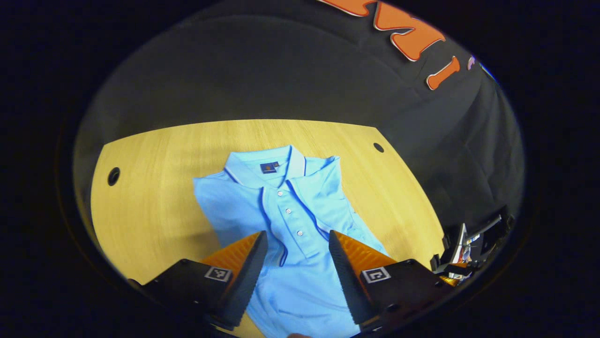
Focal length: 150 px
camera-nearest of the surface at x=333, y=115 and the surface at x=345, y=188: The surface at x=345, y=188
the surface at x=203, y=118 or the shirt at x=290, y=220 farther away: The surface at x=203, y=118
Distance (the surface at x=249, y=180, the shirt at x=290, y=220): 4.6 inches
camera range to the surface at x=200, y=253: 6.7 inches
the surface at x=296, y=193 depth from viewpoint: 11.0 inches
